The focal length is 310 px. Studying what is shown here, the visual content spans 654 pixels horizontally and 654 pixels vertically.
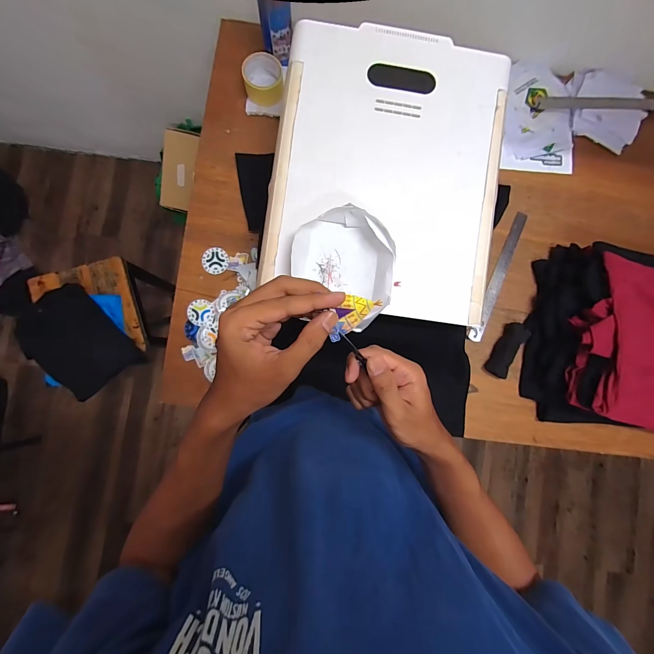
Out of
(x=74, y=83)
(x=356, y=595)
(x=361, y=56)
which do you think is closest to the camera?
(x=356, y=595)

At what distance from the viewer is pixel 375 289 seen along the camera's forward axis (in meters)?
0.525

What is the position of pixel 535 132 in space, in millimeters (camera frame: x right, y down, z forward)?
(489, -457, 729)

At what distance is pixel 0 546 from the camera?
4.373 feet

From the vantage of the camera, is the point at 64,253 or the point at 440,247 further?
the point at 64,253

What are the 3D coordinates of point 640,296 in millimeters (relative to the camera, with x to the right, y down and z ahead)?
(674, -65, 667)

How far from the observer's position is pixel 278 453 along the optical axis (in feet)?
1.290

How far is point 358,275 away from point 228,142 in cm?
46.2

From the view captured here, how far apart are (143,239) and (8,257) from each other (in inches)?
23.12

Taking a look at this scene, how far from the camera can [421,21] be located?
87.2 cm

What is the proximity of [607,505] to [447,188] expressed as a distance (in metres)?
1.878

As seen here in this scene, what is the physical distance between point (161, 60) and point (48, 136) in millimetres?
681

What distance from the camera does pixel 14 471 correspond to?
1.311 m

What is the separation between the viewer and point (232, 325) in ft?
0.792

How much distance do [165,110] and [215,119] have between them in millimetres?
1079

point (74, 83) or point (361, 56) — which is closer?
point (361, 56)

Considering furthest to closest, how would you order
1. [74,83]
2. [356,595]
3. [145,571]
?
[74,83], [145,571], [356,595]

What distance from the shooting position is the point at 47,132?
4.945 feet

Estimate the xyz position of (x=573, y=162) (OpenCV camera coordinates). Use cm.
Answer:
(58.8, -39.2, 74.0)

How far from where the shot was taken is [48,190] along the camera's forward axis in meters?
1.477

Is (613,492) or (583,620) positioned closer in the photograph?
(583,620)

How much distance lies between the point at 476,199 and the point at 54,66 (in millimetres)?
1812

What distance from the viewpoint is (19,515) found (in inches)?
53.30
